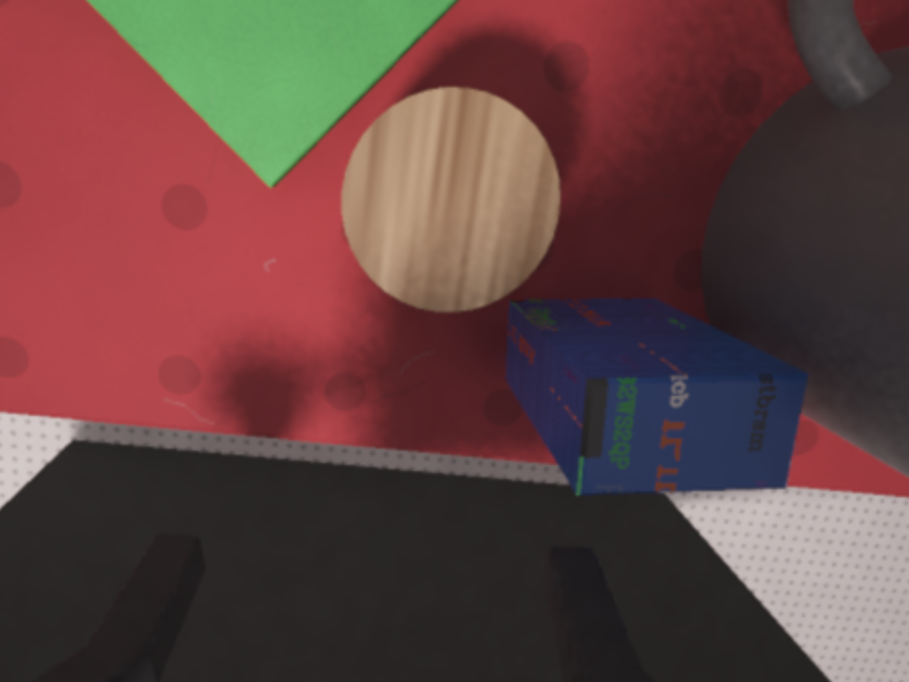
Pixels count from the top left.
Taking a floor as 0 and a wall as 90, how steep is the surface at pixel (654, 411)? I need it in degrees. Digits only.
0
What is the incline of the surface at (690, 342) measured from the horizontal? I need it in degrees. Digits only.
90
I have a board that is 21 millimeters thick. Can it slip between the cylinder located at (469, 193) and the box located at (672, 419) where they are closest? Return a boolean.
False
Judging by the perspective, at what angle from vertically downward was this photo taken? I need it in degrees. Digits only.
18
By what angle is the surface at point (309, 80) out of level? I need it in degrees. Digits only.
0
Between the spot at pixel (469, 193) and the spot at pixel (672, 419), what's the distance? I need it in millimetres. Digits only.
50
